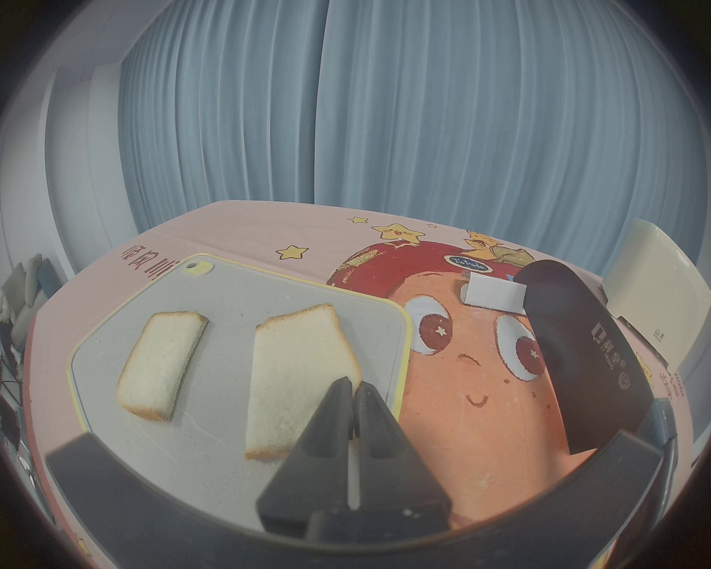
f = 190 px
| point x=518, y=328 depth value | 133 mm. |
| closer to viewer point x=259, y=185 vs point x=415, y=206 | Point x=415, y=206. |
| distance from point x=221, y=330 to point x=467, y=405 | 160 mm. |
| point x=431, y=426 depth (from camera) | 79 mm. |
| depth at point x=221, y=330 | 114 mm. |
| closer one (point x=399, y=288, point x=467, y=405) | Point x=467, y=405. |
